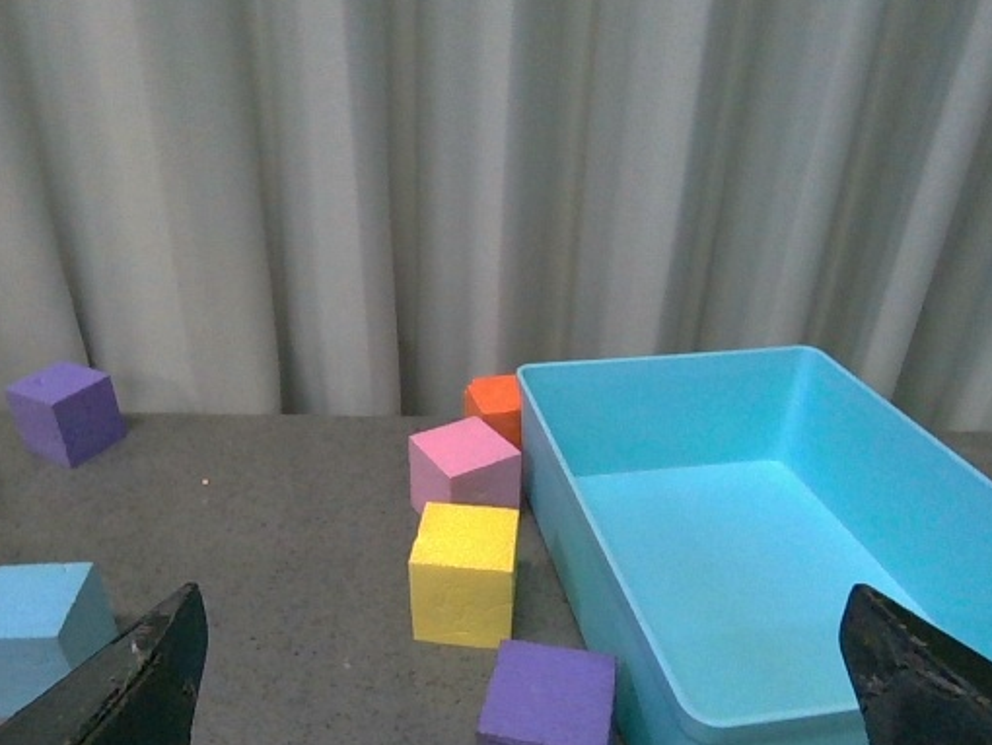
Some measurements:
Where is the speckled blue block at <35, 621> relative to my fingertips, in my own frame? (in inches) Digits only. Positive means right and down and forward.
[-8.7, 8.5, 8.6]
